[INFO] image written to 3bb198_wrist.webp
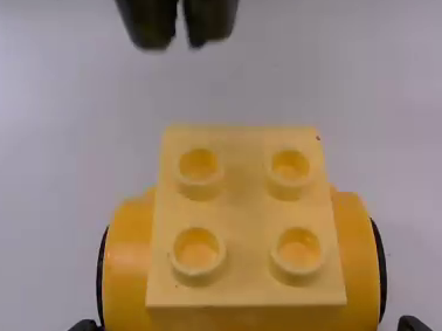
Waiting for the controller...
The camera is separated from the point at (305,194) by 8.6 cm.
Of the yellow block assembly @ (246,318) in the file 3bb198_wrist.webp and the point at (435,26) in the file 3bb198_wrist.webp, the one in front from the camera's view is the yellow block assembly @ (246,318) in the file 3bb198_wrist.webp.
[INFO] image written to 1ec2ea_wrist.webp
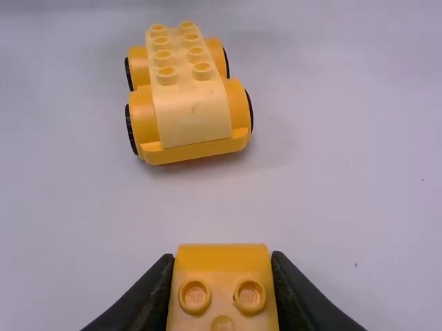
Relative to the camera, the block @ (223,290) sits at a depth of 8.1 cm.
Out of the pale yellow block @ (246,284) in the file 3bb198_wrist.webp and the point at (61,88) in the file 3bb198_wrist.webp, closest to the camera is the pale yellow block @ (246,284) in the file 3bb198_wrist.webp.
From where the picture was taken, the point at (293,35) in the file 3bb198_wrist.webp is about 19.7 cm away.
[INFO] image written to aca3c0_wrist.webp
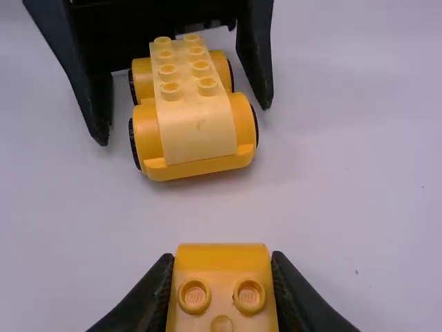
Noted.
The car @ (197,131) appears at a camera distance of 12.4 cm.
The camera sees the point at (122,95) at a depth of 19.6 cm.
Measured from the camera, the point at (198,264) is 8.8 cm away.
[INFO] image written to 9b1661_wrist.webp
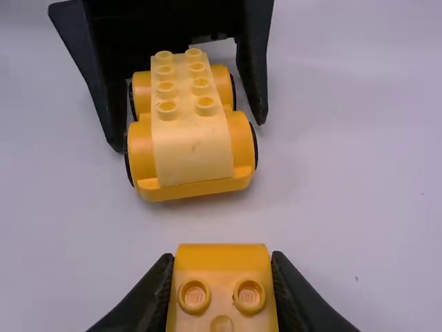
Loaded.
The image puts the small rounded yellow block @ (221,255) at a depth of 9.0 cm.
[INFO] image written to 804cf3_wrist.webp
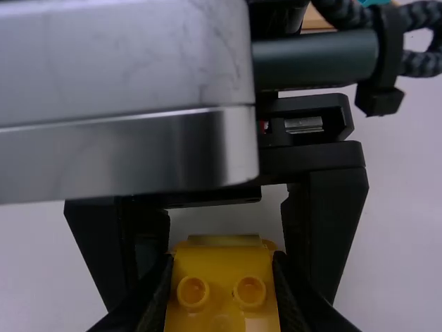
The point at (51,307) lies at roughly 13.4 cm from the camera.
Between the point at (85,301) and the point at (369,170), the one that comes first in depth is the point at (85,301).
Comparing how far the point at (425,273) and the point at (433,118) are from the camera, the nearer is the point at (425,273).
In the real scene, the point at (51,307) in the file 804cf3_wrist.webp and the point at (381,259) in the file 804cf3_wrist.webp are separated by 16.6 cm, point to point.
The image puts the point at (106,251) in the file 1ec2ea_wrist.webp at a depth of 11.4 cm.
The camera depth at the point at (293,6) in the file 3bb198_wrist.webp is 21.2 cm.
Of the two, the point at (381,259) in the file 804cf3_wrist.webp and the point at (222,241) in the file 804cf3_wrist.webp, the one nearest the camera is the point at (222,241) in the file 804cf3_wrist.webp.
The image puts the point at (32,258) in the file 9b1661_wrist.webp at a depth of 12.0 cm.
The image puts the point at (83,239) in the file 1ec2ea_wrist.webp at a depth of 11.8 cm.
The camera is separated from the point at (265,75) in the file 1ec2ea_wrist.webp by 20.2 cm.
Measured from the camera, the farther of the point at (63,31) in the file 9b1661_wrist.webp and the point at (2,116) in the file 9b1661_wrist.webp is the point at (2,116) in the file 9b1661_wrist.webp.
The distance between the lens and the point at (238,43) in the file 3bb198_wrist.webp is 19.5 cm.
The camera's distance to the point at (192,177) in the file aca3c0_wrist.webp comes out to 14.5 cm.
